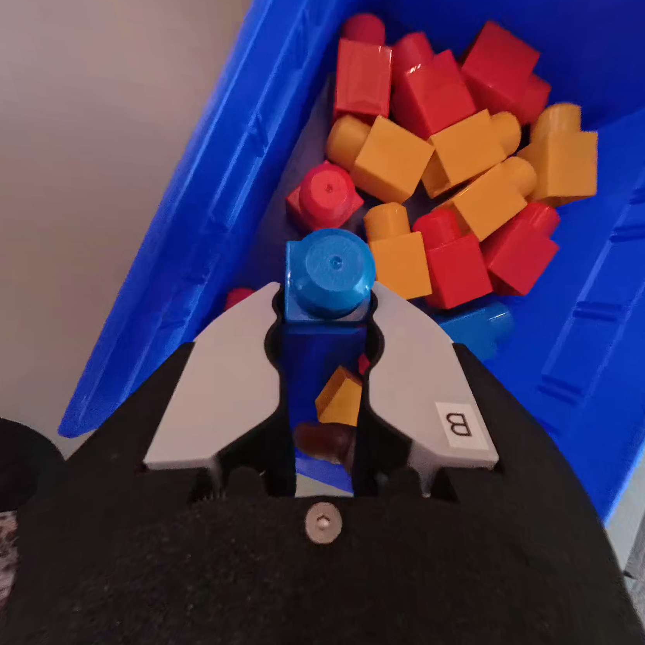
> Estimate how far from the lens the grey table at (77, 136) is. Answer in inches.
7.4
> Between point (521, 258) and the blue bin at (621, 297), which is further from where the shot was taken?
point (521, 258)
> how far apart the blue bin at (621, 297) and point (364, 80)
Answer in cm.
17.6
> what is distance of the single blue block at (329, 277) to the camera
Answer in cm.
9.2
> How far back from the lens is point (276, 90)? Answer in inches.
5.2
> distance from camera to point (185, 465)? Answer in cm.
6.4
